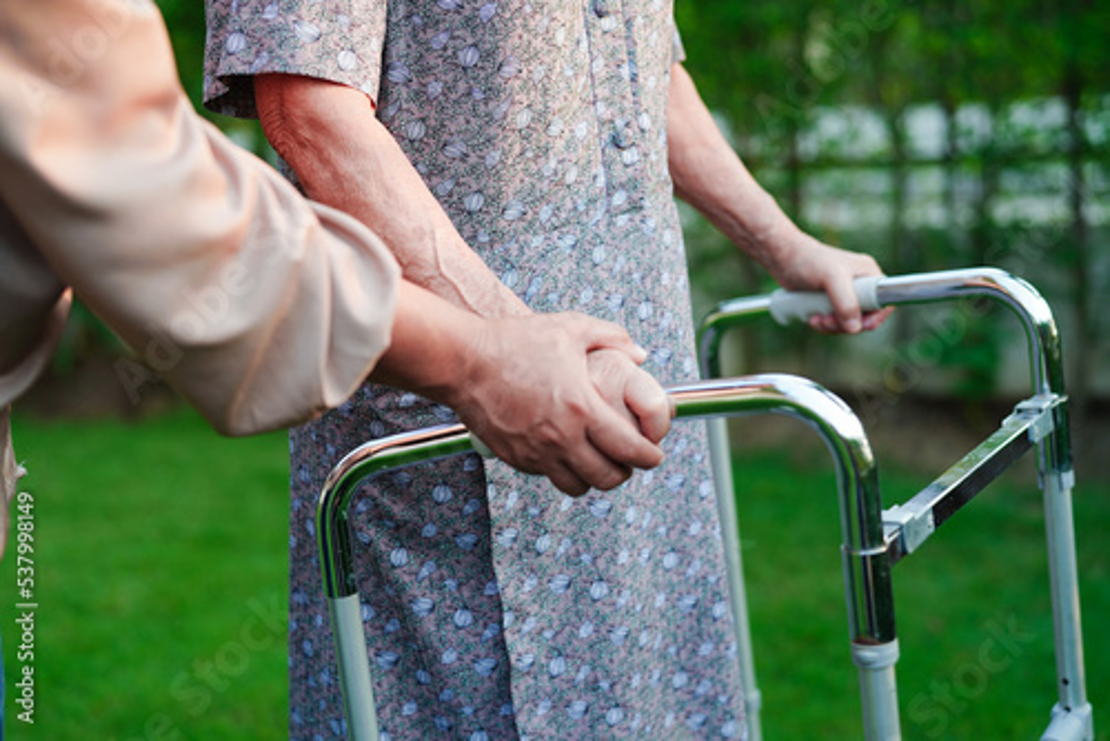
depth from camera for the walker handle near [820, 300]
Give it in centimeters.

171.8 centimeters

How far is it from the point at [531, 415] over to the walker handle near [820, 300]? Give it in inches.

21.2 inches

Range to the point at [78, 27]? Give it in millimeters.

1093 millimeters

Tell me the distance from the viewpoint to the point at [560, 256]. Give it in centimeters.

151.7 centimeters

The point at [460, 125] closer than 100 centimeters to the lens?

no

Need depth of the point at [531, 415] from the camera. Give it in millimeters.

1244 millimeters

